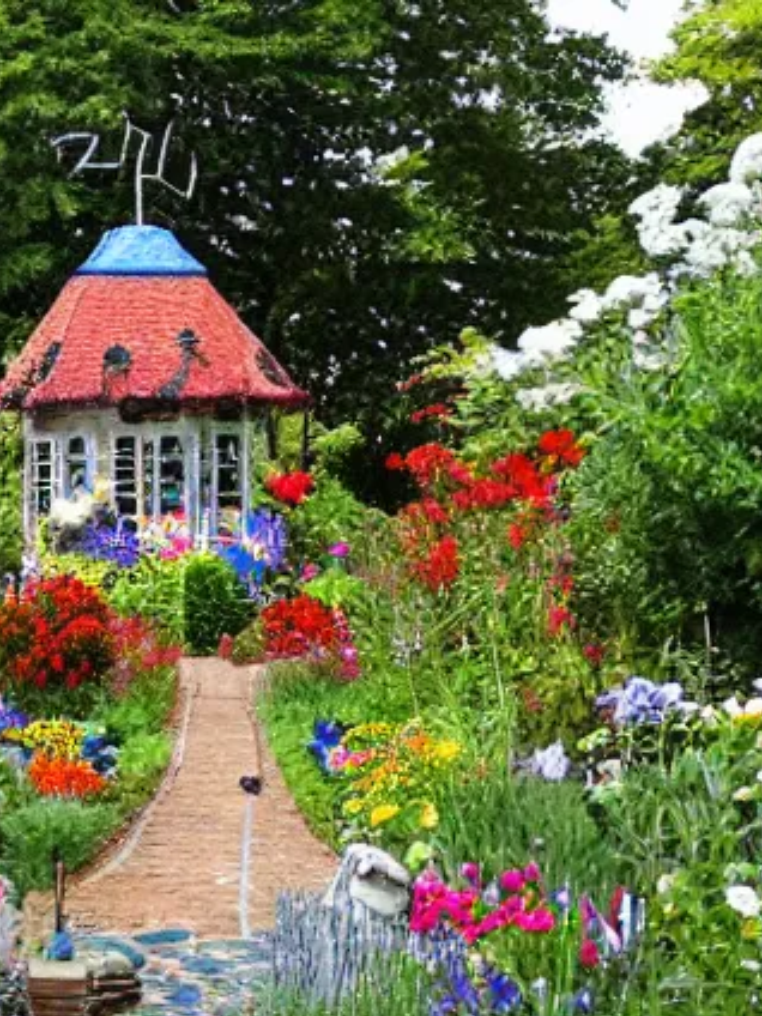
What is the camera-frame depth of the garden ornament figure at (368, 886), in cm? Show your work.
Edges: (329, 883), (410, 903)
Real span across the line of sight ~ 24.7 cm
Span in pixels = sqrt((410 - 329)**2 + (903 - 883)**2) = 83 px
Focal length ~ 1830 px
Depth = focal length * real span / span in pixels = 1830 * 24.7 / 83 = 544.6 cm
